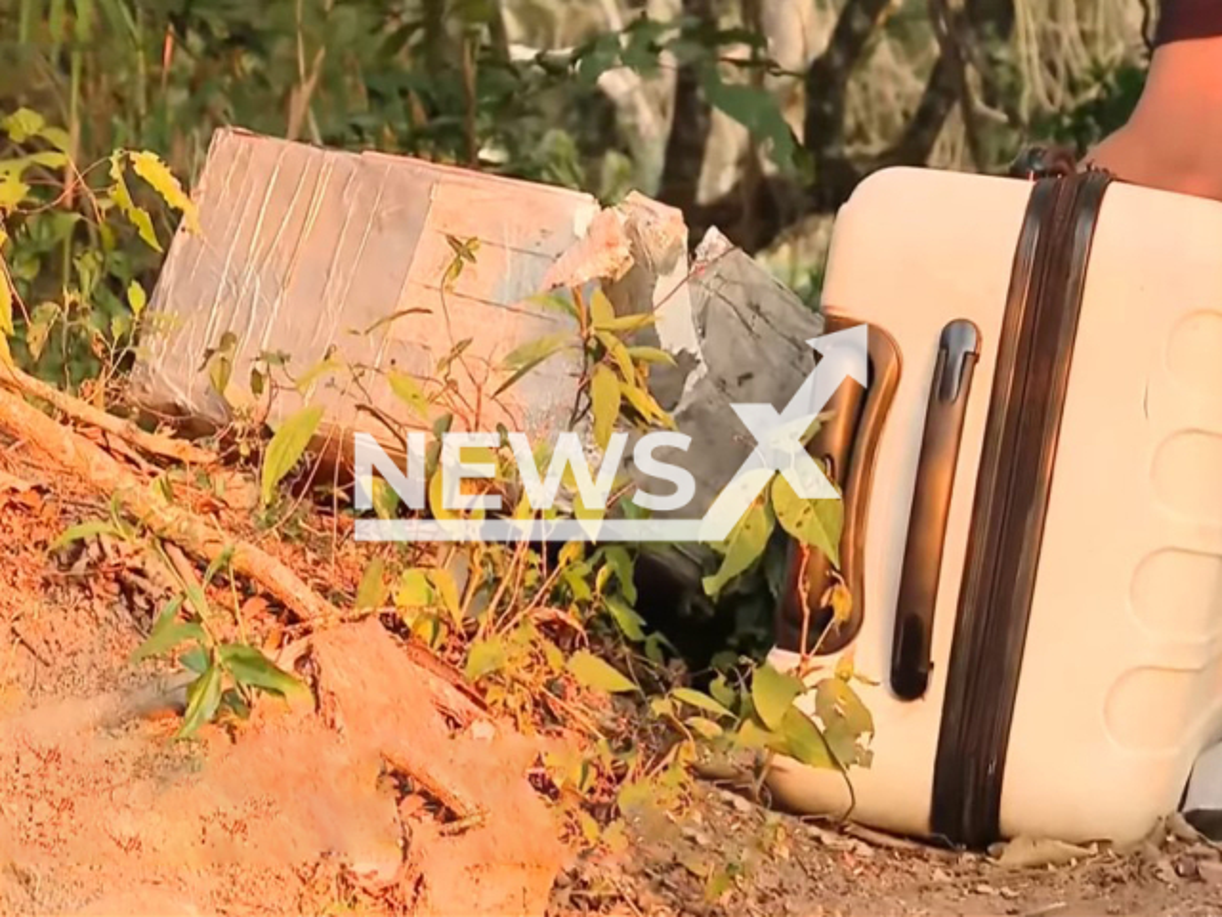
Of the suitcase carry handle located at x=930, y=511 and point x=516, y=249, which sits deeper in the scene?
Point x=516, y=249.
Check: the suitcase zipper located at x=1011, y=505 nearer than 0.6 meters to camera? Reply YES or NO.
NO.
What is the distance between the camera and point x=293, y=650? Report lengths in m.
1.32 meters.
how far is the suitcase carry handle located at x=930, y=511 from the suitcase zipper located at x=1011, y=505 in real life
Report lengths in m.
0.05 meters.
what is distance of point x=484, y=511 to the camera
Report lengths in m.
1.44 meters.
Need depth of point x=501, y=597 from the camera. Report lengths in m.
1.44 meters.
